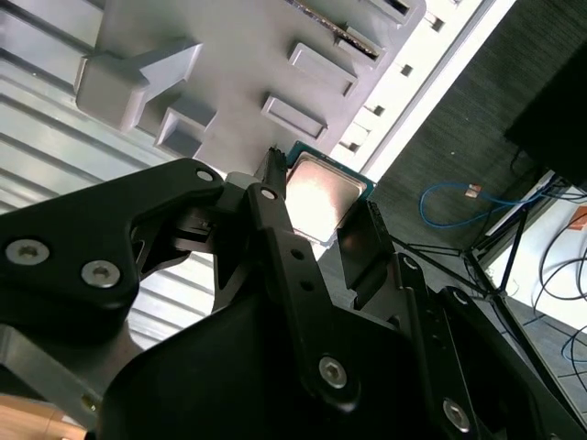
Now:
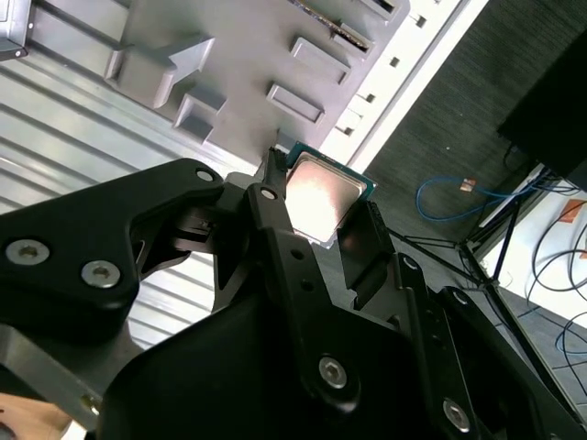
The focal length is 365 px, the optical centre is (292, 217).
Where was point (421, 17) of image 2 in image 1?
[438, 20]
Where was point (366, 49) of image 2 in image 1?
[375, 57]
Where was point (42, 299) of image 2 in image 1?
on the gripper
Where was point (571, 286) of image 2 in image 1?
[579, 295]
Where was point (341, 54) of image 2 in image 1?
[346, 62]
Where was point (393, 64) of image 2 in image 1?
[404, 73]
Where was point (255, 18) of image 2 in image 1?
[248, 21]
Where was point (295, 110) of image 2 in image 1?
[294, 125]
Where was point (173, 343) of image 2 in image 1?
on the gripper
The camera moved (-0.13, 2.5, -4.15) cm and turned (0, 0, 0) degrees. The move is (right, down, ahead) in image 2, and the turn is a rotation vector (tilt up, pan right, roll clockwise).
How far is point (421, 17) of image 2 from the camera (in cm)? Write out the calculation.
Match in image 1: (438, 20)
Lens distortion: small
Without the rotation = (438, 20) rotated by (0, 0, 0) degrees = (438, 20)
Shift in x = 438 − 421 = 17 px
Pixels from centre = 438 − 292 = 146 px
Depth = (focal length × move right − pixels from centre × move ahead) / shift = (365 × (-0.13) − 146 × (-4.15)) / 17 = (-47.45 − (-605.9)) / 17 = 558.45 / 17 = 32.9 cm
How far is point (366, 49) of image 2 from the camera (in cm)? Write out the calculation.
Match in image 1: (375, 57)
Lens distortion: small
Without the rotation = (375, 57) rotated by (0, 0, 0) degrees = (375, 57)
Shift in x = 375 − 366 = 9 px, too small to triangulate
Depth ≈ 31.6 cm
